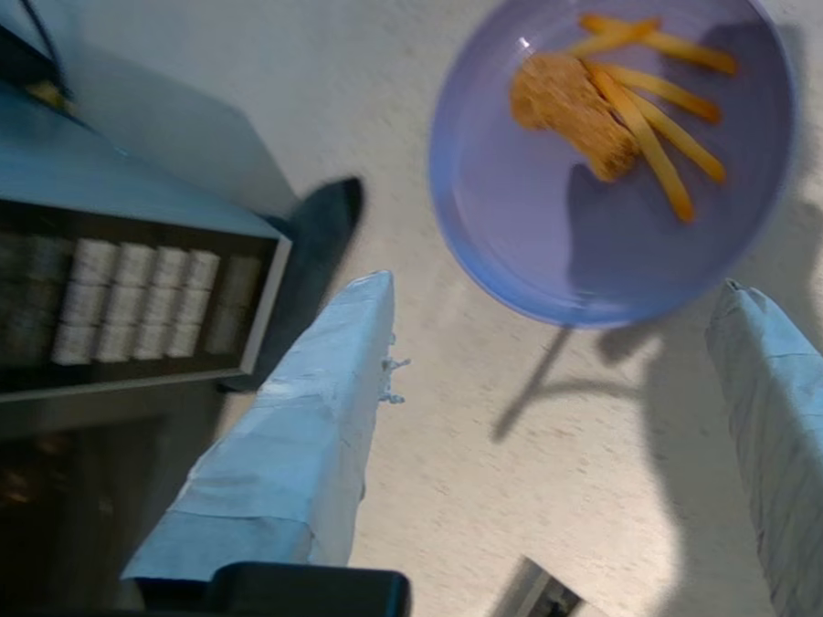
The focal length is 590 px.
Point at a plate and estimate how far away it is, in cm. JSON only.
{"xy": [572, 245], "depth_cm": 33.3}
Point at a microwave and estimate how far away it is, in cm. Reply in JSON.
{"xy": [93, 275], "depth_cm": 28.5}
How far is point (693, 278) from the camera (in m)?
0.296
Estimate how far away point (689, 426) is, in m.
0.316
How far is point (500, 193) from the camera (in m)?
0.347
